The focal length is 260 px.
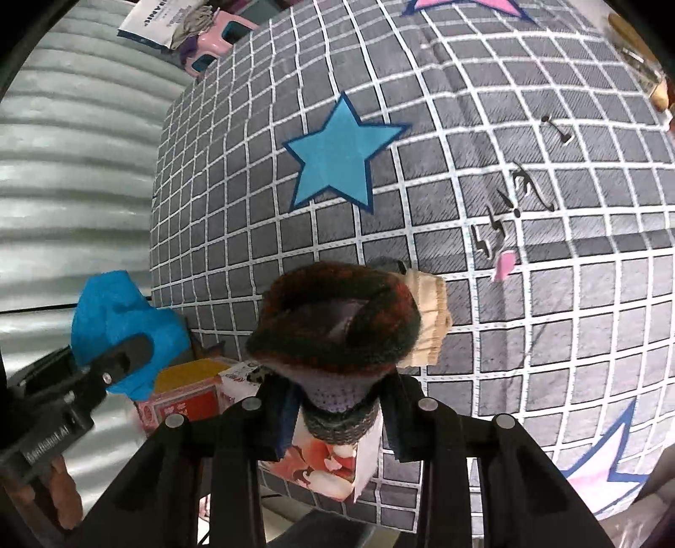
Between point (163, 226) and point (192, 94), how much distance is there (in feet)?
0.927

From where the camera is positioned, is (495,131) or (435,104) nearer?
(495,131)

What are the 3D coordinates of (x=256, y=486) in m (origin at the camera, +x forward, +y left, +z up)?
(0.050, 0.021, -0.051)

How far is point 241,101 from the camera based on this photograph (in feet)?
0.933

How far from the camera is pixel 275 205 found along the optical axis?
25.4 centimetres

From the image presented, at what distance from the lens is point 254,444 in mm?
64

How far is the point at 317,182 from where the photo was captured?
23.0 cm

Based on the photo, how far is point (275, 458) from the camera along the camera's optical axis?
0.210 ft

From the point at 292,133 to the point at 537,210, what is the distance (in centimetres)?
24.4

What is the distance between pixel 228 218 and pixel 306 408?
10.46 inches

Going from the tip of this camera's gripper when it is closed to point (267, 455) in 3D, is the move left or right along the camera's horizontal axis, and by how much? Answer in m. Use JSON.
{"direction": "left", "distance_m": 0.023}

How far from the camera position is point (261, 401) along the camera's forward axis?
0.259ft

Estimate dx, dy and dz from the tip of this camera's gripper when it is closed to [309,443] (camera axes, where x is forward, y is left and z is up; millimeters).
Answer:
(37, 24, -78)

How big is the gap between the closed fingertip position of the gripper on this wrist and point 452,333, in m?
0.097

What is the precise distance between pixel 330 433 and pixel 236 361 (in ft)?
0.736

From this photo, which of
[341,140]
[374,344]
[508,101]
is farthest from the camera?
[341,140]

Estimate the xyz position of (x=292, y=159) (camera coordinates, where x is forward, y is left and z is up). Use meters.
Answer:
(0.242, 0.048, 0.132)

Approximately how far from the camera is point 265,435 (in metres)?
0.067

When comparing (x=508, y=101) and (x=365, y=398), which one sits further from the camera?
(x=508, y=101)

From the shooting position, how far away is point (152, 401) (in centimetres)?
16.2

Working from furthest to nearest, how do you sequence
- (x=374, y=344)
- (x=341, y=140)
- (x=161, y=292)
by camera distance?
(x=161, y=292) > (x=341, y=140) > (x=374, y=344)

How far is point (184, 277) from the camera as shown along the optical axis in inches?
13.67

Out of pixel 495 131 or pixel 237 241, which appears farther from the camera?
pixel 237 241

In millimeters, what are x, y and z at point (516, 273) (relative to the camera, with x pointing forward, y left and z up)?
(154, -126, 10)

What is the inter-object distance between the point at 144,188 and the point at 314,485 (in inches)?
44.41

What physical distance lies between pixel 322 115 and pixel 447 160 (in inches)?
5.41

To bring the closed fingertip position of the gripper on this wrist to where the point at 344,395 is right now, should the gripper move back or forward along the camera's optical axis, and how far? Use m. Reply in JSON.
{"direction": "back", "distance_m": 0.044}
